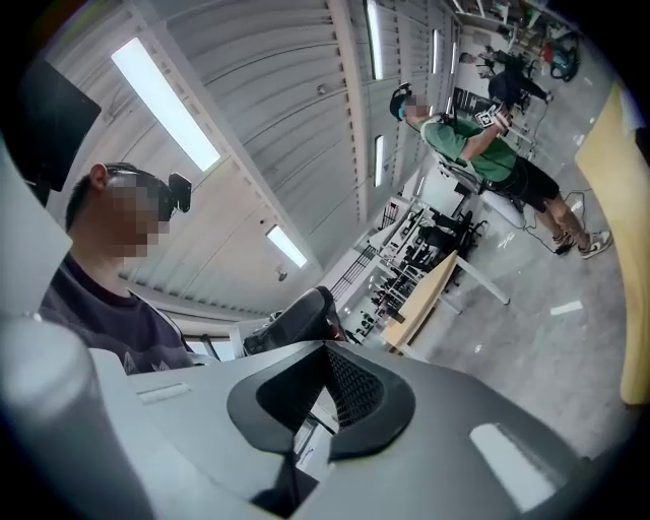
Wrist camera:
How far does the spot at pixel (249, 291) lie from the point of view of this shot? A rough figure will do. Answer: 2.71 m
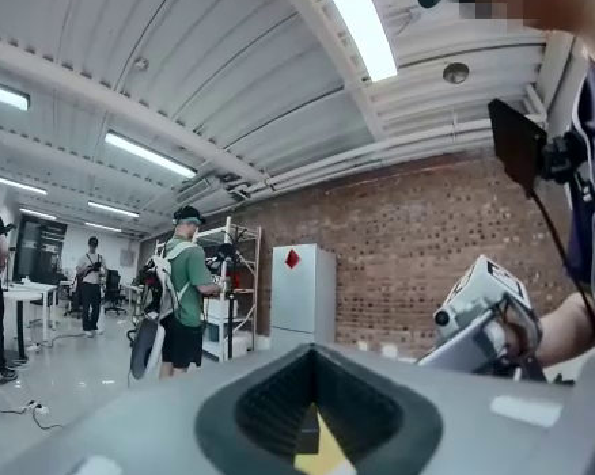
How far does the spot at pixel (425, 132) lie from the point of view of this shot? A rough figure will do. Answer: 1.64 m
